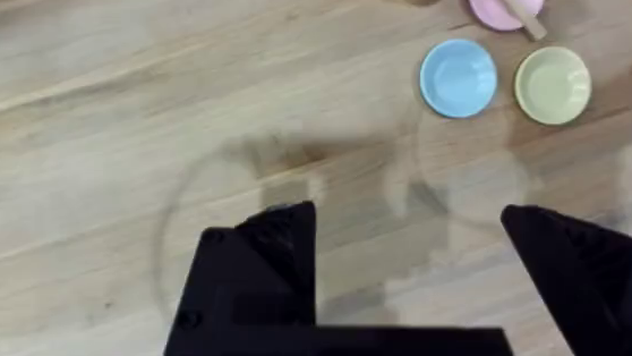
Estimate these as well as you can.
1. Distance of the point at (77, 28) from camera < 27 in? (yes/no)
yes
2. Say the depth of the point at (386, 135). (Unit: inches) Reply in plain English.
Along the camera's viewing axis, the point at (386, 135) is 16.7 in out.
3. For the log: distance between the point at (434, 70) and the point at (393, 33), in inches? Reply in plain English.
The point at (434, 70) and the point at (393, 33) are 2.2 in apart.
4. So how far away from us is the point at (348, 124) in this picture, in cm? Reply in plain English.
In camera coordinates, the point at (348, 124) has a depth of 42.2 cm.
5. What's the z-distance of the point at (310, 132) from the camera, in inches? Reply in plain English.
From the lens, the point at (310, 132) is about 16.5 in away.
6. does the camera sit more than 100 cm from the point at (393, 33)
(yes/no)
no
